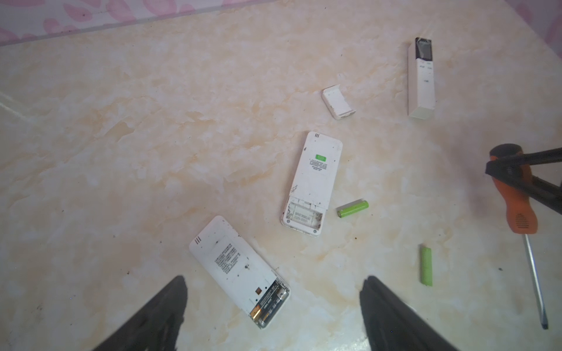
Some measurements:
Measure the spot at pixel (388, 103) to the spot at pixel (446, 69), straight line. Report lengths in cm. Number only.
15.1
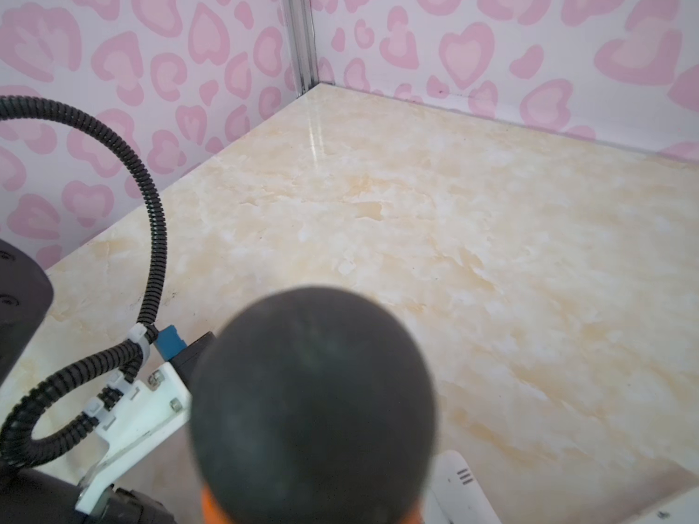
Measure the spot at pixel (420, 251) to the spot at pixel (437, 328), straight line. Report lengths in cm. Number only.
7.8
